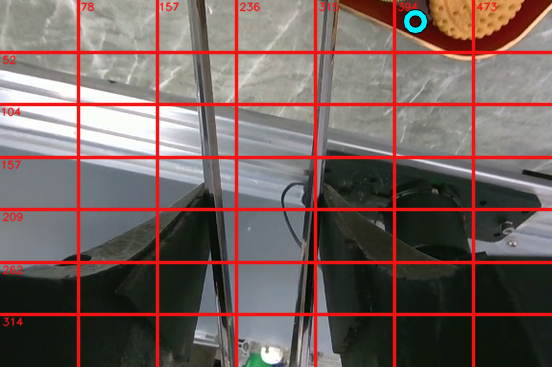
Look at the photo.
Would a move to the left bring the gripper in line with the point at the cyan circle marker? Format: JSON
{"answer": false}
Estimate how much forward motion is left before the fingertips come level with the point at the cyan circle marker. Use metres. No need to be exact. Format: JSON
{"answer_m": 0.11}
